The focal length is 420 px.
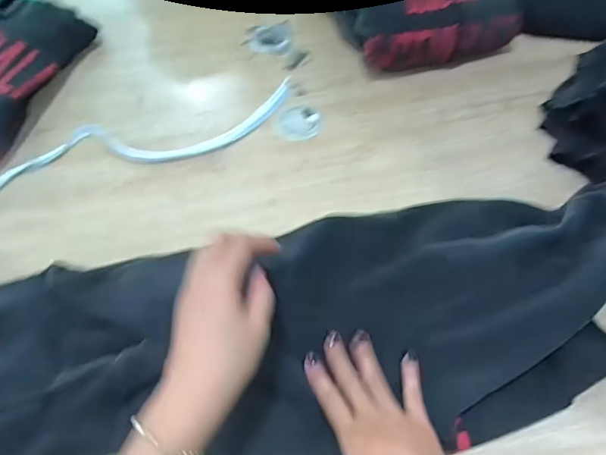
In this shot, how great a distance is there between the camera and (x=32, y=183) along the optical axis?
54.4 centimetres

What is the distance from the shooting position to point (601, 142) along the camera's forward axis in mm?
508

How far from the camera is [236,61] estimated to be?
26.79 inches

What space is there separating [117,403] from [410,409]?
0.263m

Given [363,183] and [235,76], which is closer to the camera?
[363,183]

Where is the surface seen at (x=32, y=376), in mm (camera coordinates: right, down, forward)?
(-258, 142, 403)

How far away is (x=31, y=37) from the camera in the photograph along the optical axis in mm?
624

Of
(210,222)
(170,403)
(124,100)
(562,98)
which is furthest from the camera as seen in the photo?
(124,100)

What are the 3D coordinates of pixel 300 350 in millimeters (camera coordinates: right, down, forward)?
(-3, 117, 401)

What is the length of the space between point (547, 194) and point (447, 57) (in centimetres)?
24.9

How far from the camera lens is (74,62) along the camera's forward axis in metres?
0.658

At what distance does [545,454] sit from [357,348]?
0.639 feet

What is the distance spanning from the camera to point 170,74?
655mm

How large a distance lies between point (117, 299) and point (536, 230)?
0.438 meters

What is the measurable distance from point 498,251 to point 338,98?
322 millimetres

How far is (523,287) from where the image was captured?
16.21 inches

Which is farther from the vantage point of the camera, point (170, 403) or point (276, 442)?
point (276, 442)

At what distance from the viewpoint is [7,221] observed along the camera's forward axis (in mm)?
524

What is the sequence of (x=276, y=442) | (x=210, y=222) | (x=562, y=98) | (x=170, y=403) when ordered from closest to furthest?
1. (x=170, y=403)
2. (x=276, y=442)
3. (x=210, y=222)
4. (x=562, y=98)

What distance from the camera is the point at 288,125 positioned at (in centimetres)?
59.8

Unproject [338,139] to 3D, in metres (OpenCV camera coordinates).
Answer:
(0.050, -0.121, 0.586)

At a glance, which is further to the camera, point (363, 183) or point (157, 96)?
point (157, 96)

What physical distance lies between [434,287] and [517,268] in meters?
0.087
